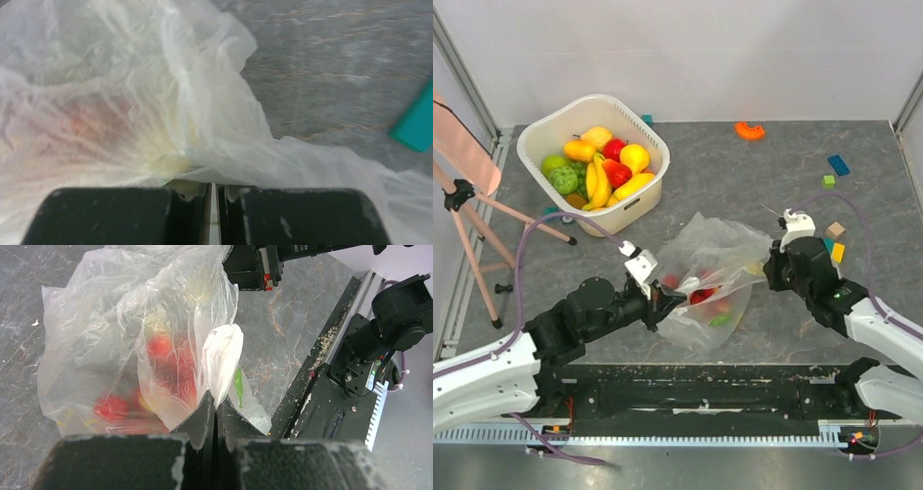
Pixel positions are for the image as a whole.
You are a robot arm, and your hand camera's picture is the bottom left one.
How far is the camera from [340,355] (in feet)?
1.356

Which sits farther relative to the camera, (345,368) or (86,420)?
(345,368)

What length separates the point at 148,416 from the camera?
0.272 meters

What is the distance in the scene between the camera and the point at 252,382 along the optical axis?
0.352 metres

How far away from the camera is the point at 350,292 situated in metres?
0.533

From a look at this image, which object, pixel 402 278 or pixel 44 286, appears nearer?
pixel 44 286

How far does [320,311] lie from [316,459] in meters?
0.498

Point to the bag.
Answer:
[102, 321]

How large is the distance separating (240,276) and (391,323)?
9.31 inches

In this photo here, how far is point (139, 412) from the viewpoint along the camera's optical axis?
0.894ft

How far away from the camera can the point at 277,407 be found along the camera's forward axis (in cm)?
34.5

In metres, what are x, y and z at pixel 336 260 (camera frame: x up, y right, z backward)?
(0.285, 0.305, -0.576)

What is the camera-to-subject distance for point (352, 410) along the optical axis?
1.211 feet

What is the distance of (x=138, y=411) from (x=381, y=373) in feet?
1.461

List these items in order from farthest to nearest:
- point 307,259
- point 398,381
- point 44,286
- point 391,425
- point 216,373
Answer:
point 307,259 > point 398,381 > point 391,425 > point 44,286 > point 216,373

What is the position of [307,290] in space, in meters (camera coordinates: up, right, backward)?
(0.174, 0.194, -0.489)

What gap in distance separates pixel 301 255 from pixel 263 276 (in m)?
0.045

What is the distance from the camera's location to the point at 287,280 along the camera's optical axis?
48.6 centimetres
